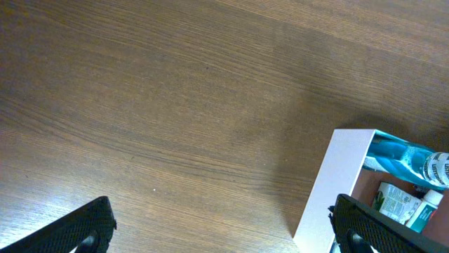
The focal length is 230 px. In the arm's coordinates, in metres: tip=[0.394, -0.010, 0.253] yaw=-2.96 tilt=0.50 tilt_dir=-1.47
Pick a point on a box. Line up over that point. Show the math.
Box: pixel (342, 178)
Going straight down, the gripper lands at: (217, 155)
Gap right in the picture ≈ 0.162 m
Gap up in the picture ≈ -0.024 m
Picture right, in the arm's axes = (cos(yaw), sin(yaw)) = (cos(-2.96), sin(-2.96)) = (-0.984, -0.181)
Picture up, in the arm's axes = (-sin(yaw), cos(yaw)) = (0.181, -0.984)
Move = gap right × picture right + gap up × picture up = 0.162 × (-0.984, -0.181) + (-0.024) × (0.181, -0.984) = (-0.164, -0.006) m
Goal = tip + move = (0.394, -0.010) + (-0.164, -0.006) = (0.230, -0.016) m
Distance to move = √((-0.164)² + (-0.006)²) = 0.164 m
Already lined up (within 0.02 m)? 0.164 ≥ 0.02, so no
